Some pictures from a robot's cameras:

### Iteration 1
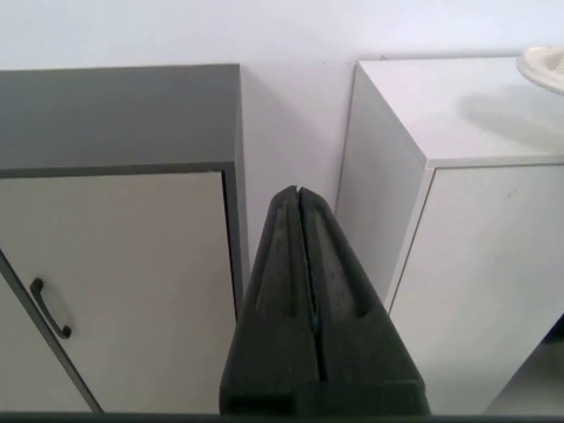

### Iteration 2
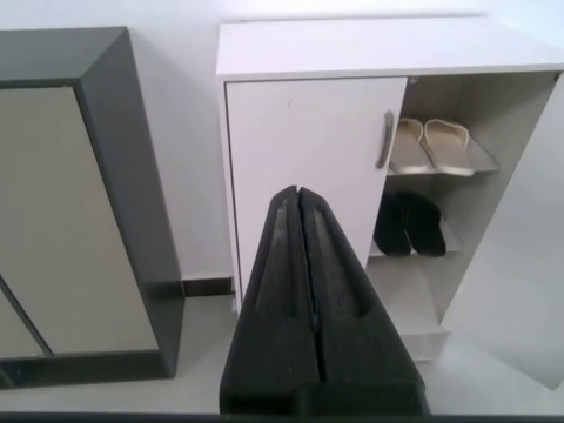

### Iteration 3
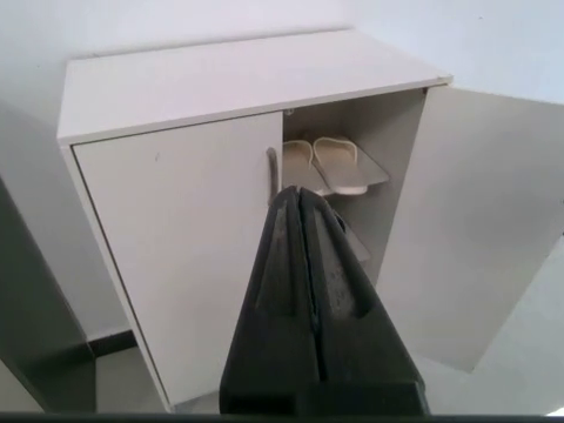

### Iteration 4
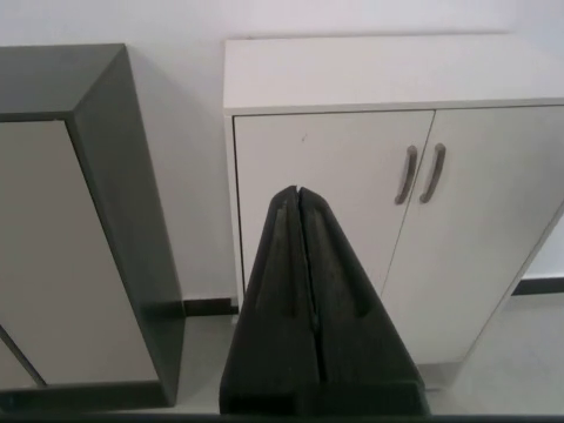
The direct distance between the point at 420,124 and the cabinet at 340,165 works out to 11 cm.
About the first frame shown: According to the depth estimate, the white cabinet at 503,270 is 45 cm from the camera.
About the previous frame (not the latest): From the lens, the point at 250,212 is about 54 cm away.
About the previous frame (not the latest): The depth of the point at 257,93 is 47 cm.
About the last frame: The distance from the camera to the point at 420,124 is 48 cm.
